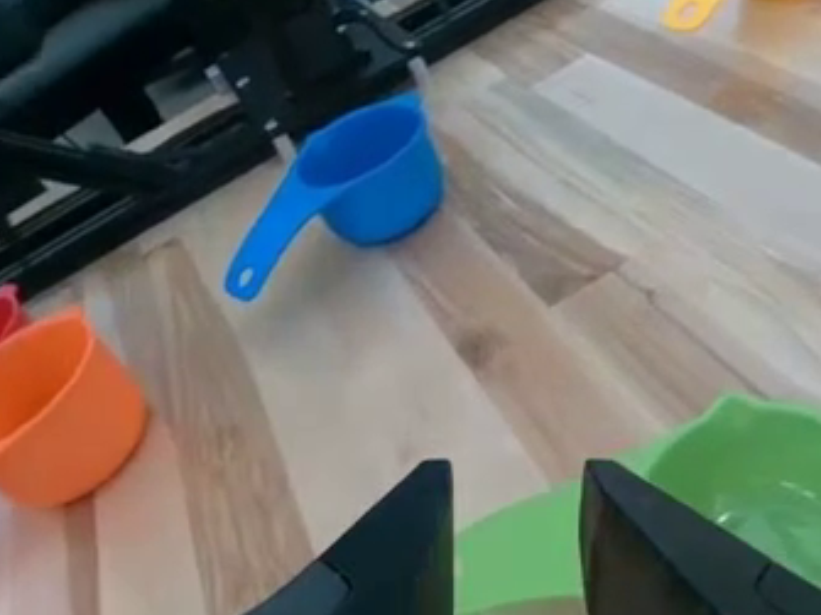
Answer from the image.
- Which way, left or right, should the light blue cup at <398, 182> be dragged across the image to reach the orange cup at <37, 425>?
- Left
- In camera depth, does carrying the green cup at <802, 486> to the light blue cup at <398, 182> take it farther from the lens or closer to the lens?
- Farther
- How should the gripper move sideways to get away from the green cup at <802, 486>: to the left or to the right?
- Left
- In comparison to the green cup at <802, 486>, how is the orange cup at <37, 425> placed relative to the camera: closer or farther?
- Farther
- in the photo, does the orange cup at <37, 425> have to go down or up to get to the light blue cup at <398, 182>?
- Up
- In the image, should the green cup at <802, 486> move up or down to reach the light blue cup at <398, 182>?
- Up
